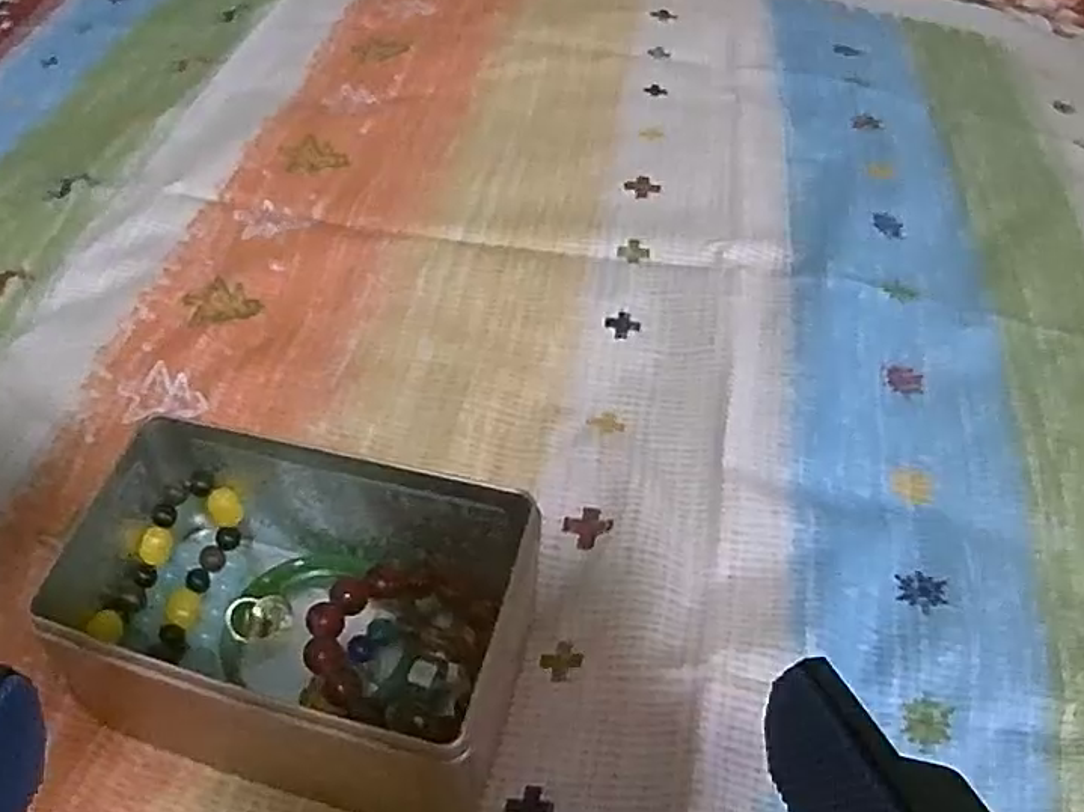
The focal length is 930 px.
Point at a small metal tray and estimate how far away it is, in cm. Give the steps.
Location: (309, 500)
Edge pixels: (235, 774), (330, 453)
Apparent span = sqrt((330 - 235)^2 + (774 - 453)^2) = 335 px
Real span: about 11.0 cm
Distance = focal length * real span / apparent span = 930 * 11.0 / 335 = 30.5 cm
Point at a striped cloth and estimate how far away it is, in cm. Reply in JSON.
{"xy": [970, 359], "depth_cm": 40.0}
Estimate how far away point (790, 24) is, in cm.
63.3
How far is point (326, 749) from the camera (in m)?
0.251
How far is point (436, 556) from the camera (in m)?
0.319
